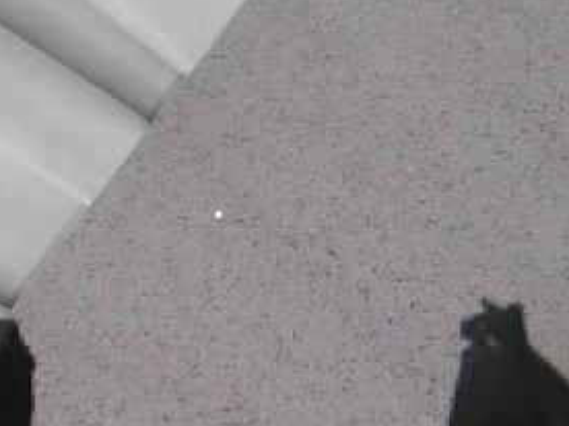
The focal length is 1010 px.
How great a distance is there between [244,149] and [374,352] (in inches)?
6.52

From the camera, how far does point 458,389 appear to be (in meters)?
0.113

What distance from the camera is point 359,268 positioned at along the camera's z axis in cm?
56.3

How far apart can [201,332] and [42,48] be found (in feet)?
0.665

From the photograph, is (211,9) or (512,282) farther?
(211,9)

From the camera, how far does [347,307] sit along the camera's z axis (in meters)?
0.557

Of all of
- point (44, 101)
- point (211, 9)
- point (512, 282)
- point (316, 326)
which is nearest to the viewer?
point (512, 282)

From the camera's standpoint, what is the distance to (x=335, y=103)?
61.7cm

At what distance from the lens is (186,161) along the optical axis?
2.159 ft

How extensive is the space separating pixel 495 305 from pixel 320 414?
0.352 ft

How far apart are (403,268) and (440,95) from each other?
0.104 metres

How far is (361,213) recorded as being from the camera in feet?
1.890

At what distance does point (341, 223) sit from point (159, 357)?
0.440 feet

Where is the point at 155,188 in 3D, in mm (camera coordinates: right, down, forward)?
(-84, -16, 663)

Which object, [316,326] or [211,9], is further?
[211,9]

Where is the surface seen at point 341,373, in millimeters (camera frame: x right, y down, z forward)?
(29, 83, 544)

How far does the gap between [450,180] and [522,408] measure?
0.466 m

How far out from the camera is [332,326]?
557 millimetres

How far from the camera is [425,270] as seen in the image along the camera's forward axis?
54.2cm

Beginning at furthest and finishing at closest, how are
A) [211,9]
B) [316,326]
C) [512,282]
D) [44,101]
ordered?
1. [211,9]
2. [44,101]
3. [316,326]
4. [512,282]

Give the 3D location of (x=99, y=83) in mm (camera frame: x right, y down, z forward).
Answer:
(-122, -86, 664)

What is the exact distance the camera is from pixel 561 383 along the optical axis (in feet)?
0.335

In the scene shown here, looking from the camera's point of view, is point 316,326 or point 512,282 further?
point 316,326
